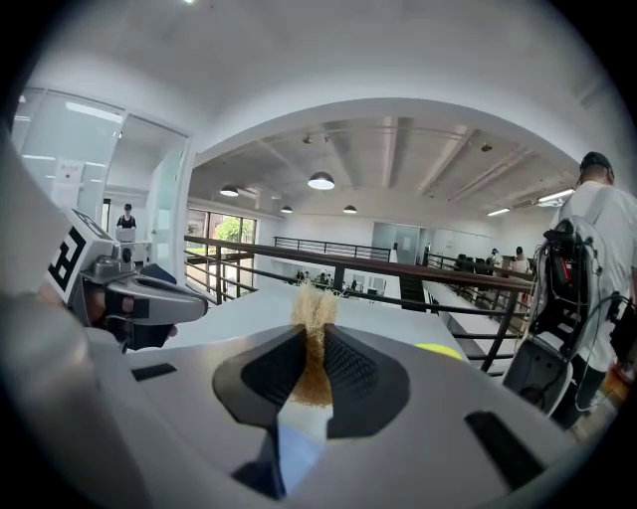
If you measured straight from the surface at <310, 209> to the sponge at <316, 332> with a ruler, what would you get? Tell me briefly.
Approximately 6.64 meters.
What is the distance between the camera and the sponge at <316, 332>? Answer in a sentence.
It's about 0.11 meters away.
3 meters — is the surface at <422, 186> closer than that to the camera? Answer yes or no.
no
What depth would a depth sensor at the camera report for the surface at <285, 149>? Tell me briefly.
Somewhere near 3.73 meters.
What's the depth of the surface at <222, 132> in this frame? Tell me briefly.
Roughly 1.40 meters from the viewpoint.
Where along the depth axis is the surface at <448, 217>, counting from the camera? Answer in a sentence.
It's about 4.73 meters away.
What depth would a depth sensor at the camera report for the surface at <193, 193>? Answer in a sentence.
It's roughly 3.81 meters from the lens.
